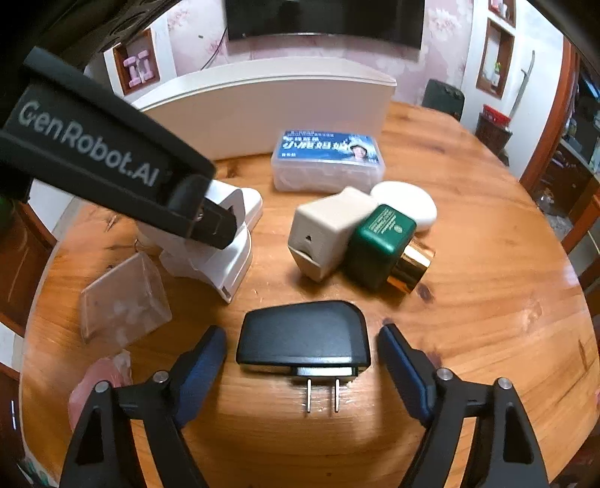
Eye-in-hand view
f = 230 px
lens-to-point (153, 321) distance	0.118 meters.
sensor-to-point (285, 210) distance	0.169 meters.
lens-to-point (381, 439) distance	0.085 meters.
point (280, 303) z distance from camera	0.128 meters.
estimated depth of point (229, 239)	0.101 meters.
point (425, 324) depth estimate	0.119 meters.
